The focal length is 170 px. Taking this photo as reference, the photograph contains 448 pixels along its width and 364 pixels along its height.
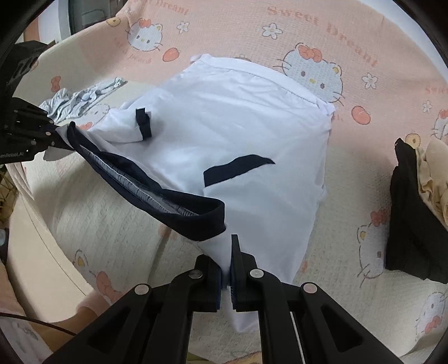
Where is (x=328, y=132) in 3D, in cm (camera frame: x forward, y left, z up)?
(28.9, -21.3, 11.4)

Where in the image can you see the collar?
(145, 179)

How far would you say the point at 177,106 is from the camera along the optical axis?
0.944 ft

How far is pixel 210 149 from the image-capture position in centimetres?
23.7

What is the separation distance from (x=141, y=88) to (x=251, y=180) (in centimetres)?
36.8

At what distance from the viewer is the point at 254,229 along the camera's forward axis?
17.4 cm

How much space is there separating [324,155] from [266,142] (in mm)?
106

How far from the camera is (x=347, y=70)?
0.275 meters

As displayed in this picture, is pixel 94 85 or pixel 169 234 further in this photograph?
pixel 94 85

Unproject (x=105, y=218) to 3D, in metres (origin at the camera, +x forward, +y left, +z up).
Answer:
(0.180, 0.151, -0.039)

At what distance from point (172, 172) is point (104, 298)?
0.181 meters

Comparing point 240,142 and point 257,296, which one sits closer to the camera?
point 257,296

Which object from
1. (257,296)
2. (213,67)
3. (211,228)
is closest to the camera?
(257,296)

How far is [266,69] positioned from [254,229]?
1.223ft

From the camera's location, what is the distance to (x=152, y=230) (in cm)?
17.9

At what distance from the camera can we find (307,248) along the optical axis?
0.584ft

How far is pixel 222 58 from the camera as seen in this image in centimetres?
36.3

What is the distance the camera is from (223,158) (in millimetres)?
225
